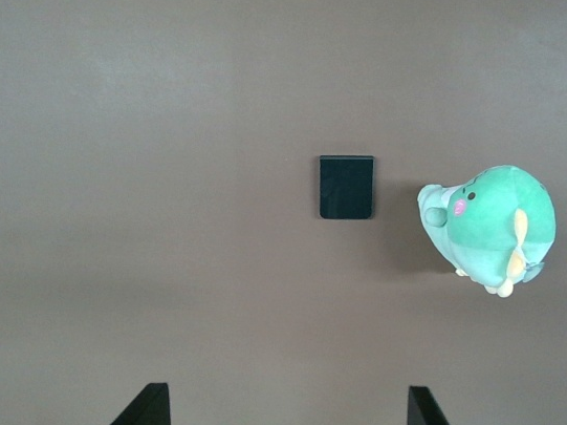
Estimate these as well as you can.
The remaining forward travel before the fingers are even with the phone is 0.408 m.
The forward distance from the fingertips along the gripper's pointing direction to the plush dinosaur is 0.231 m.
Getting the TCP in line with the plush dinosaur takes 0.181 m to the right and 0.053 m up.
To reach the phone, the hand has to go right.
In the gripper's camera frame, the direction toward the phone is up.
